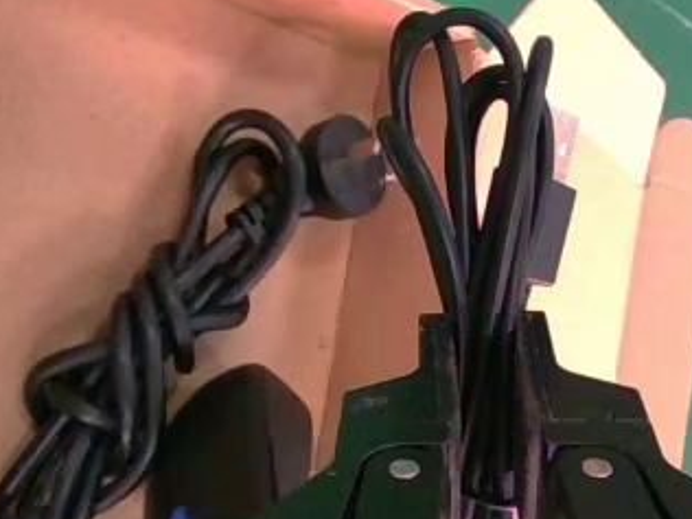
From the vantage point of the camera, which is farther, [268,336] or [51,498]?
[268,336]

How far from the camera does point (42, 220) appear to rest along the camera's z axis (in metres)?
0.301

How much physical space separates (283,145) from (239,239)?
3.5 cm

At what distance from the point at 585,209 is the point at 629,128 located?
46 millimetres

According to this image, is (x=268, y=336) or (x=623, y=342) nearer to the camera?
(x=268, y=336)

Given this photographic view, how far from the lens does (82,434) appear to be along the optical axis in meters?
0.294

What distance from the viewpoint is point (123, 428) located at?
0.295 meters

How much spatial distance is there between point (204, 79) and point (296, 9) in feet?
0.129

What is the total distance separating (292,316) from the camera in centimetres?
35.1

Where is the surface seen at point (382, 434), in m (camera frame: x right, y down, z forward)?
(0.005, 0.022, 0.121)

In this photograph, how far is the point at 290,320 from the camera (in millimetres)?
350

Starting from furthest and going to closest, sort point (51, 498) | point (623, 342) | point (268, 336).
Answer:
1. point (623, 342)
2. point (268, 336)
3. point (51, 498)

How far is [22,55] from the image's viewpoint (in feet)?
0.977

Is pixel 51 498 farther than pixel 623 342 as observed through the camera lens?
No

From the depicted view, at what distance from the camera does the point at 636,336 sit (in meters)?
0.455

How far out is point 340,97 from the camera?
0.362 m

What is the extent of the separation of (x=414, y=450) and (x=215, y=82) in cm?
23.9

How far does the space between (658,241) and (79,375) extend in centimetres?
29.1

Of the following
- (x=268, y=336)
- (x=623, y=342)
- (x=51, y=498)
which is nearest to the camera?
(x=51, y=498)

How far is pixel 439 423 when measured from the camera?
12.1 cm

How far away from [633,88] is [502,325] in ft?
1.042

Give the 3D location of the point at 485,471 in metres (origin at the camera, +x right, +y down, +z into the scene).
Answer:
(0.022, 0.033, 0.146)

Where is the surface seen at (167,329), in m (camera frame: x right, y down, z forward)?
(-0.056, 0.023, 0.309)
